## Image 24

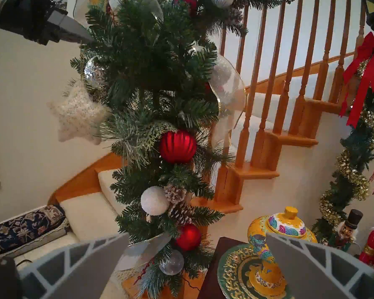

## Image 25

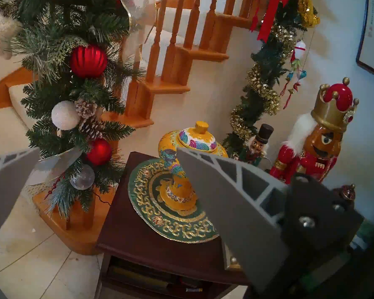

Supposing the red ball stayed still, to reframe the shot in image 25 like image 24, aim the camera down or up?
Up.
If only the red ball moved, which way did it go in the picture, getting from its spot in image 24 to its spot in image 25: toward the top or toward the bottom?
Toward the top.
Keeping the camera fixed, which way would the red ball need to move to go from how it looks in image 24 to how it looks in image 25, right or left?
Left.
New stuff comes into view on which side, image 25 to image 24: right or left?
Left.
